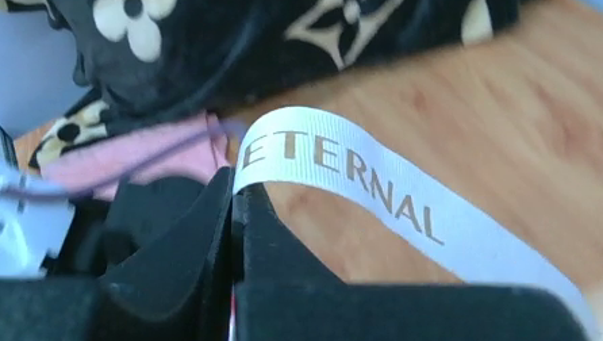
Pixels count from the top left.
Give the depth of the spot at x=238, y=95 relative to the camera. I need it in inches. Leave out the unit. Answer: 26.1
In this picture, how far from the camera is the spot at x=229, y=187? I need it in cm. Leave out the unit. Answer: 12.7
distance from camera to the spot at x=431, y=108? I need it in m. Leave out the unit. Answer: 0.660
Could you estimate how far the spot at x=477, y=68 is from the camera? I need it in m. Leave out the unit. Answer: 0.679
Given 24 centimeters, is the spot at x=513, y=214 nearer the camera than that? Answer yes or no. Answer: no
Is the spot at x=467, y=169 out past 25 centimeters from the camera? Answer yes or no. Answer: yes
